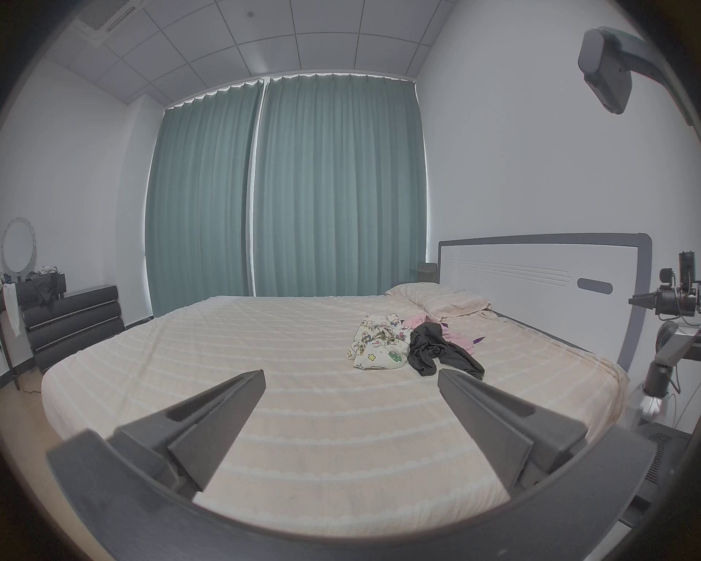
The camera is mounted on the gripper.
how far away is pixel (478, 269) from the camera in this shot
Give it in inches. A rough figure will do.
Depth: 42 inches.
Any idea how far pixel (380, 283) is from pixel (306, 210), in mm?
I get 1049 millimeters.
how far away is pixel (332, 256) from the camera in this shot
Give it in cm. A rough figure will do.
It's 185 centimeters away.
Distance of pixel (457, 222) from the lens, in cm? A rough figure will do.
Estimated at 133 centimeters.
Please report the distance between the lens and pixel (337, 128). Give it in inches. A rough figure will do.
Its depth is about 65 inches.
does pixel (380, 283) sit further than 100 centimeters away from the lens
Yes
